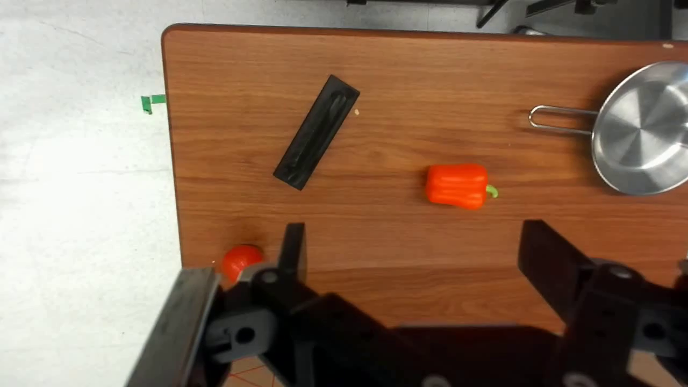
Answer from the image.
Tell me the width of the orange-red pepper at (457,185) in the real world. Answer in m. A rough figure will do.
It's about 0.04 m across.
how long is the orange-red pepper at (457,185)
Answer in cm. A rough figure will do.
About 6 cm.
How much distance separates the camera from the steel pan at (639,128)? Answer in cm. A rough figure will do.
Maybe 41 cm.
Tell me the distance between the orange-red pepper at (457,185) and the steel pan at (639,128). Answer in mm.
Approximately 207 mm.
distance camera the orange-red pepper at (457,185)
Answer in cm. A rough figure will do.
Around 39 cm.
